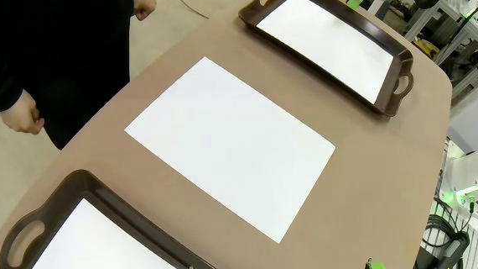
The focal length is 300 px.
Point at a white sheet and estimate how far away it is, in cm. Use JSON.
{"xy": [232, 141], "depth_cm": 48.5}
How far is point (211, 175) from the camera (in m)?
0.454
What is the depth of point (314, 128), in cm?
54.1
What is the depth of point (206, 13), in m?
1.832
